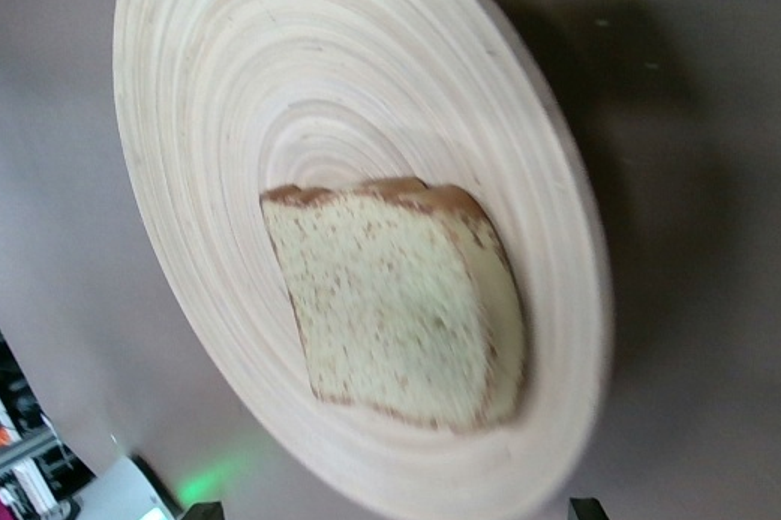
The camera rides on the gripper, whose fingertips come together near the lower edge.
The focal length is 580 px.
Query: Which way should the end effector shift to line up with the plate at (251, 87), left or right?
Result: Left.
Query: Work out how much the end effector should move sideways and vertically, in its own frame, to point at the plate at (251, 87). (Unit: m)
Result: Left by 0.076 metres, up by 0.147 metres.
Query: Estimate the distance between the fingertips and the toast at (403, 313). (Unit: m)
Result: About 0.100 metres.
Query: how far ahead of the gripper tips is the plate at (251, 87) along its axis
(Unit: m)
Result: About 0.130 metres.
